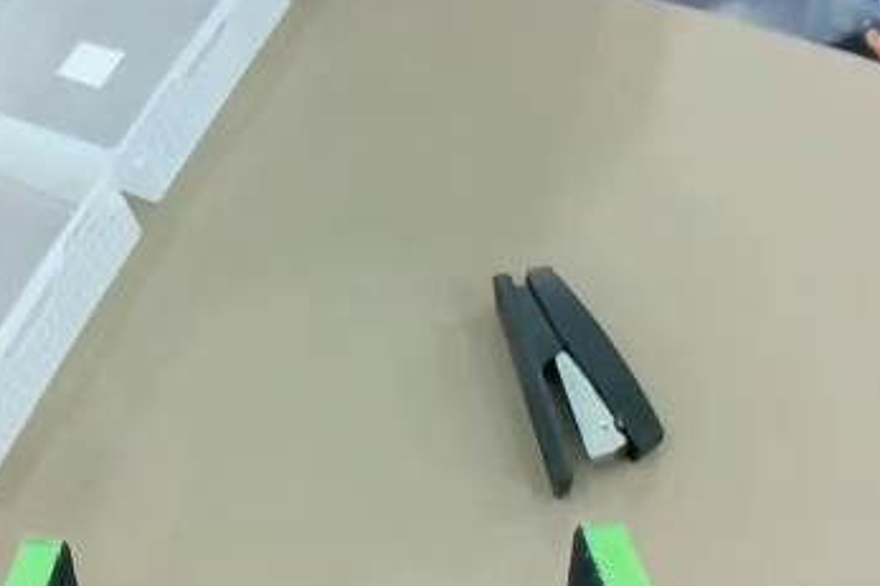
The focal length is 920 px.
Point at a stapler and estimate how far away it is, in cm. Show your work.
Position in the image: (576, 379)
Endpoints: (524, 387), (620, 355)
Size in pixels = √((620 - 524)² + (387 - 355)²) = 101 px
True size ≈ 5.3 cm
Depth = focal length · true size / size in pixels = 920 · 5.3 / 101 = 48.3 cm
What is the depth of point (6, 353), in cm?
50.8
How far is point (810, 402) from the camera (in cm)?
43.7
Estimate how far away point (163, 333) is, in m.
0.56
